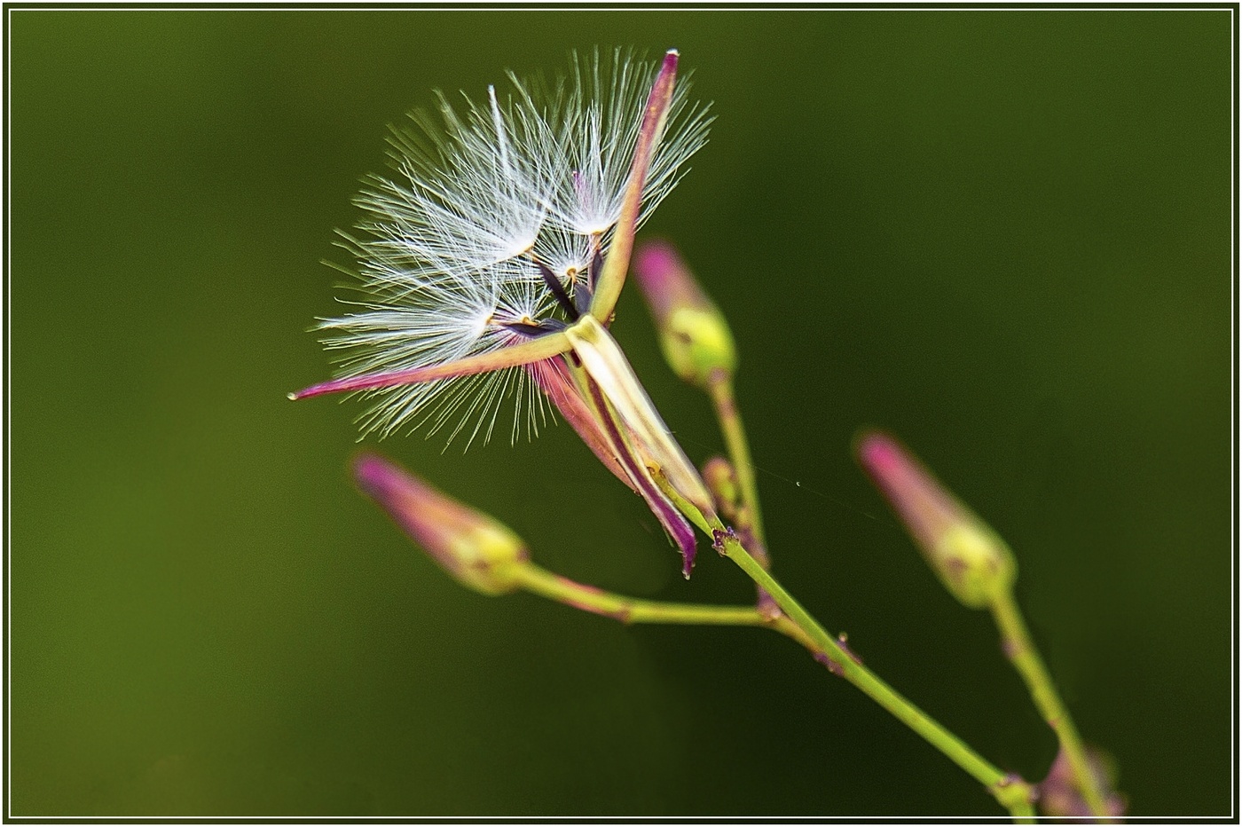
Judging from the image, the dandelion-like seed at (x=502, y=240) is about 19 mm long.
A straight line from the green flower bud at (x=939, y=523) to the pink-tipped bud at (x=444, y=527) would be 23 mm long.
